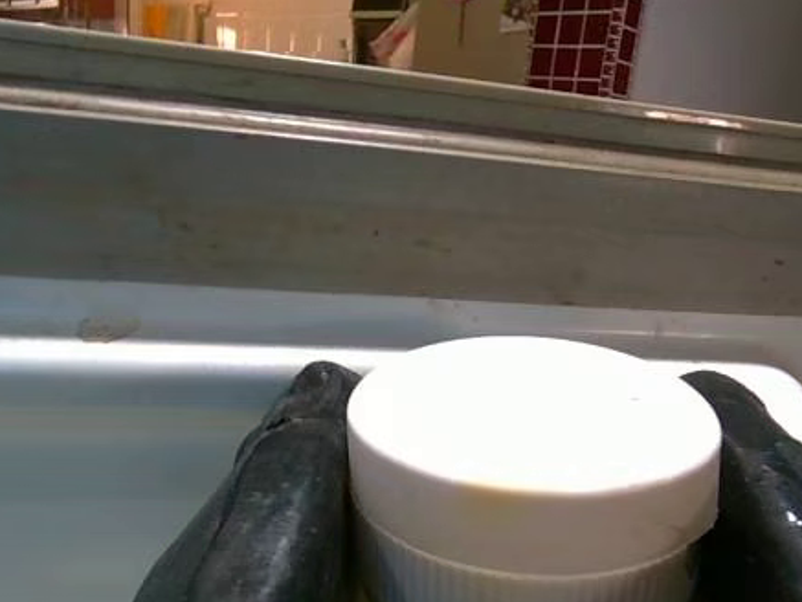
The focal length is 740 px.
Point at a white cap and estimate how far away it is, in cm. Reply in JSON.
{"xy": [534, 474], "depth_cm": 6.3}
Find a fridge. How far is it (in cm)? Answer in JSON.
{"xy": [123, 232], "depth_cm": 12.3}
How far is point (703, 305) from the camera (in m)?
0.164
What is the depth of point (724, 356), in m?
0.169
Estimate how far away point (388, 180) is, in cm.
13.1
